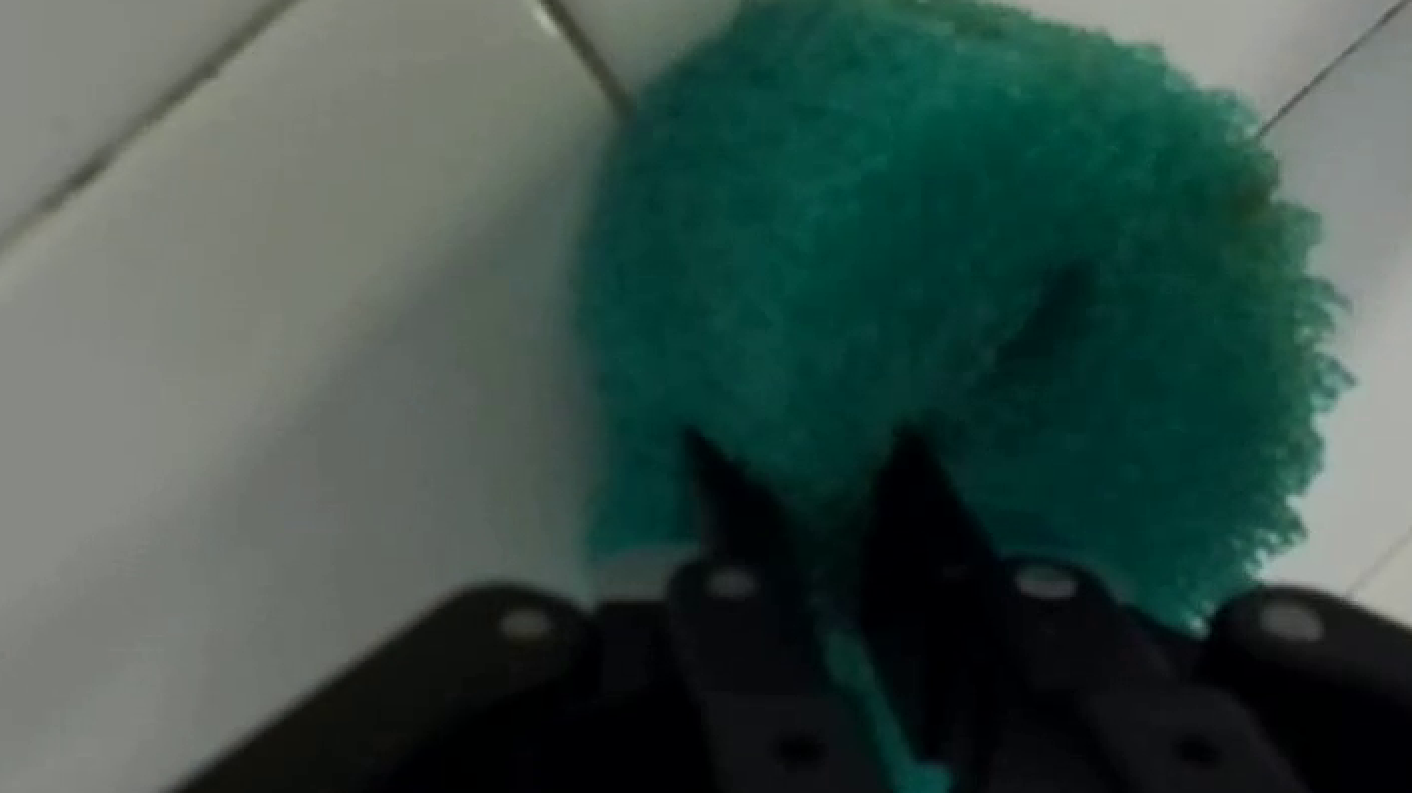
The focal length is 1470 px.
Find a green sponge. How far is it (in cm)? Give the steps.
Location: (946, 233)
Edge pixels: (584, 260), (1327, 337)
Apparent span = sqrt((1327 - 584)**2 + (337 - 260)**2) = 747 px
Physical span ~ 8.2 cm
Distance from the camera = focal length * physical span / apparent span = 1470 * 8.2 / 747 = 16.1 cm
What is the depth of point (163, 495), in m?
0.168
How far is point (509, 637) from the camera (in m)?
0.117
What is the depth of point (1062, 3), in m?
0.192
